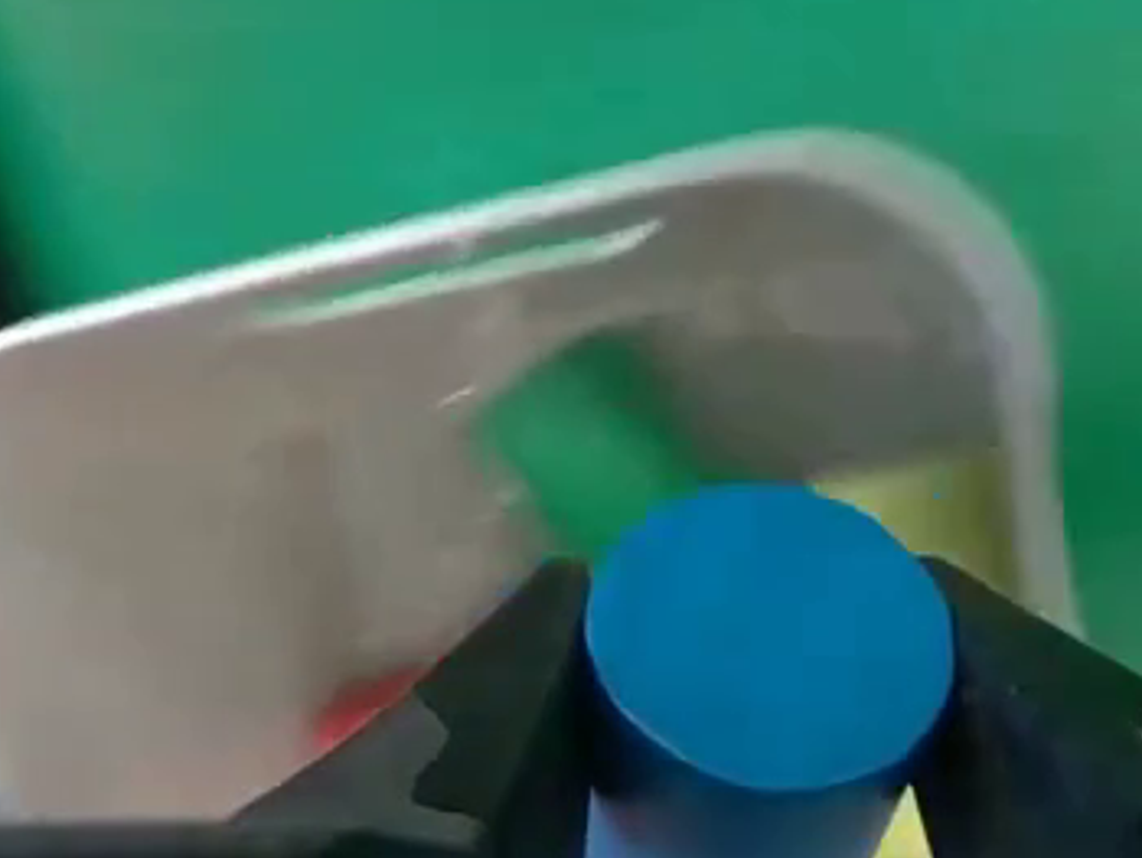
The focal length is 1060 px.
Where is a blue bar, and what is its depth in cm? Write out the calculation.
Location: (765, 608)
Edge pixels: (601, 737), (918, 747)
Span in the image = √((918 - 601)² + (747 - 737)²) = 317 px
Physical span ≈ 2.4 cm
Depth = focal length · physical span / span in the image = 1060 · 2.4 / 317 = 8.0 cm
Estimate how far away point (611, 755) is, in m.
0.085
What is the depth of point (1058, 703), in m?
0.073
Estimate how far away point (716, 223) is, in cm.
17.9
